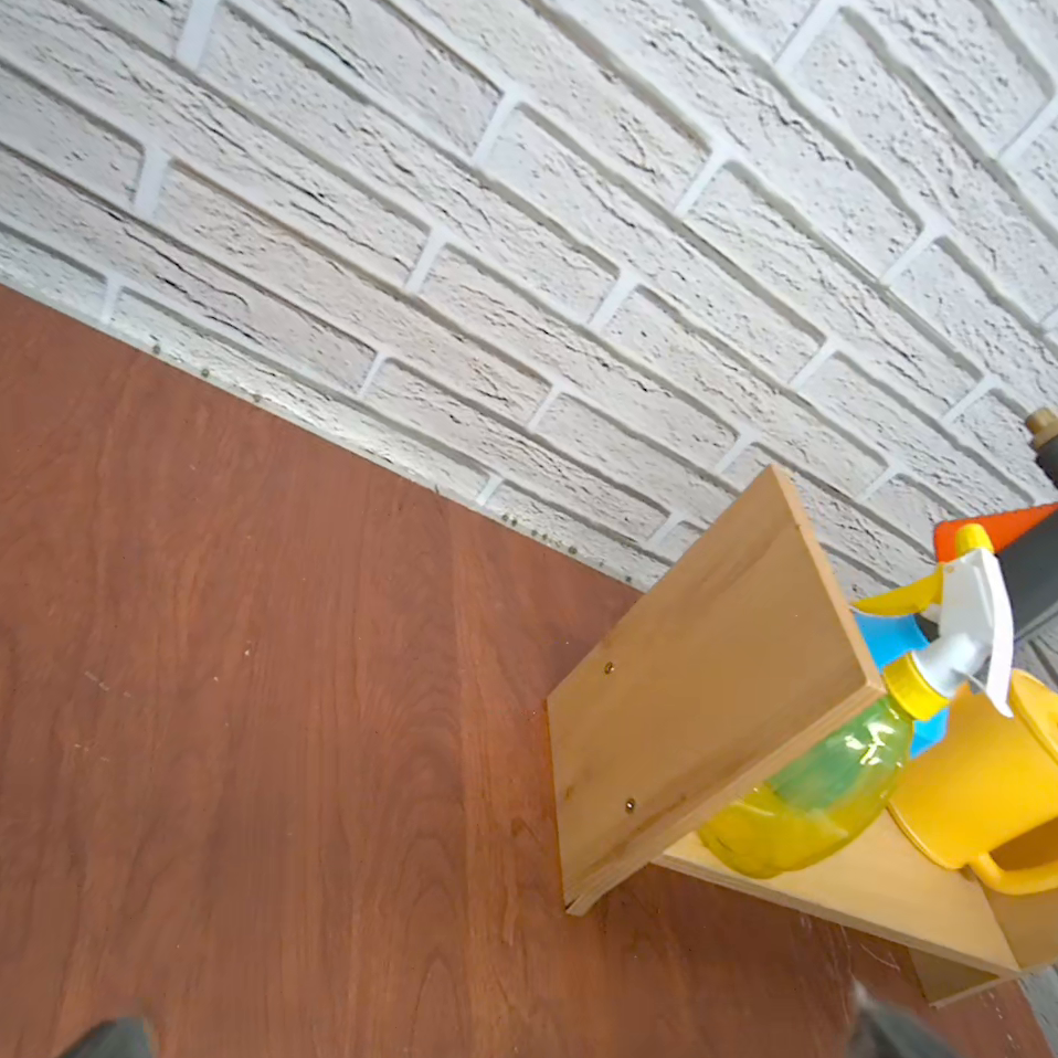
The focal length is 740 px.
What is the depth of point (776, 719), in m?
0.347
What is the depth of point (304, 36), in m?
0.438
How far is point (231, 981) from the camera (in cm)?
31.9
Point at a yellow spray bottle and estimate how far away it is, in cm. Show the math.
Location: (792, 823)
Endpoints: (706, 844), (1007, 599)
Apparent span = √((1007 − 706)² + (844 − 599)²) = 388 px
Actual span ≈ 18.9 cm
Distance = focal length × actual span / apparent span = 740 × 18.9 / 388 = 36.0 cm
